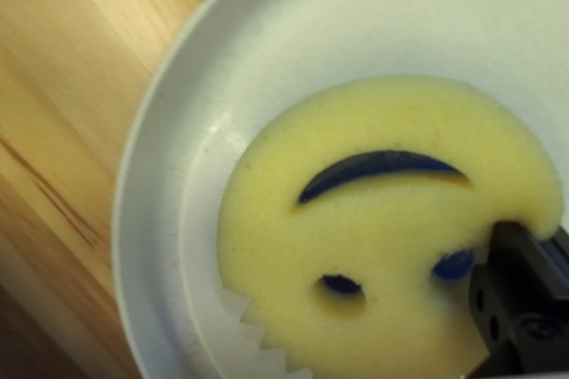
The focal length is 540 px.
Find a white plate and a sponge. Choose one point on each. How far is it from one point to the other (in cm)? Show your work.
White plate: pixel (160, 286), depth ≈ 20.3 cm
Sponge: pixel (370, 225), depth ≈ 15.5 cm
Offset across the image ≈ 7.5 cm
Depth offset = 20.3 - 15.5 = 4.8 cm
Straight-line distance = sqrt(offset across the image^2 + depth offset^2) = sqrt(7.5^2 + 4.8^2) = 8.9 cm
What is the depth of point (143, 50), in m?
0.18
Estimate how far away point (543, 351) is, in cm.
10.4
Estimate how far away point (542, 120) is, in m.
0.18
